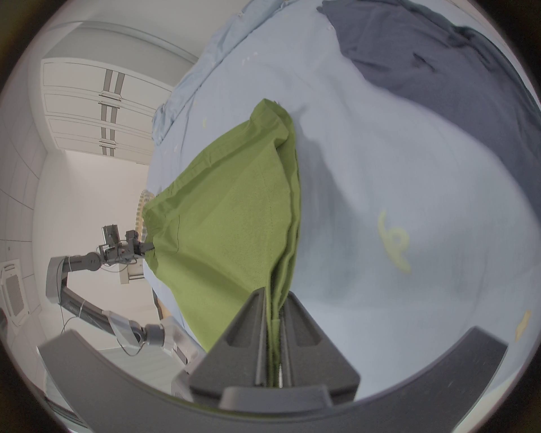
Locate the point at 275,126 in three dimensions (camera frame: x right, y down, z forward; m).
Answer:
(0.006, -0.106, 0.155)

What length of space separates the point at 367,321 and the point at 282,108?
0.237 metres

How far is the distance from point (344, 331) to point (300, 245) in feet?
0.308

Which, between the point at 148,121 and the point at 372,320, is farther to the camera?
the point at 148,121

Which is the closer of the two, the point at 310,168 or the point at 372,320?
the point at 372,320

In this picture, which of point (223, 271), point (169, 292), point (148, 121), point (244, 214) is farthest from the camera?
point (148, 121)

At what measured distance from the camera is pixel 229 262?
0.578 ft

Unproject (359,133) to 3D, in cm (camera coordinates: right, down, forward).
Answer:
(8.3, -7.7, 11.1)

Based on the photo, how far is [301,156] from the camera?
0.146m

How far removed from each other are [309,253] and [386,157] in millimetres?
110

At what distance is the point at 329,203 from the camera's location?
126mm

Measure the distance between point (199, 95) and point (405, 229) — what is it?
68.0 centimetres

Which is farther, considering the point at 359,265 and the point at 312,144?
the point at 312,144

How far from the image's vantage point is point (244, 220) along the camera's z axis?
16.0cm

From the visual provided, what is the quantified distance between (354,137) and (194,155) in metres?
0.357

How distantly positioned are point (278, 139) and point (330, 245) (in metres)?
0.119

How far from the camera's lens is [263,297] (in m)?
0.077

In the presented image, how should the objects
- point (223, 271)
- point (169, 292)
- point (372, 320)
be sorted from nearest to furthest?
point (372, 320) < point (223, 271) < point (169, 292)

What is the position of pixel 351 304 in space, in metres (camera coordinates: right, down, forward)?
(0.070, 0.075, 0.105)

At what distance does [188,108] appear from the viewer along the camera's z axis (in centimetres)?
45.2

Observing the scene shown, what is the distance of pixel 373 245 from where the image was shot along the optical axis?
10.0 cm

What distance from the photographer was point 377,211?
10.1 centimetres

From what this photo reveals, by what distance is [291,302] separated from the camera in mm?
74
